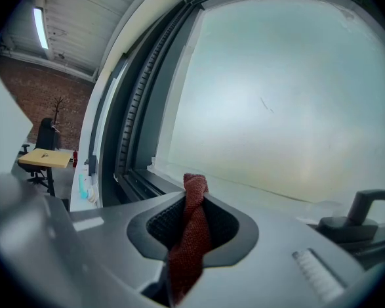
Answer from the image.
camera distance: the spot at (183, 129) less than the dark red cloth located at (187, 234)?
Nope.
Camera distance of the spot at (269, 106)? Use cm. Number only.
11.2
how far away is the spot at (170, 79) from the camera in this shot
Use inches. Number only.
8.9
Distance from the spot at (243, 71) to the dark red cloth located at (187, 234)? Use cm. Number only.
24.8
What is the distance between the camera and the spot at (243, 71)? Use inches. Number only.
5.2
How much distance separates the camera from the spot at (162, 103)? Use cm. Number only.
22.9
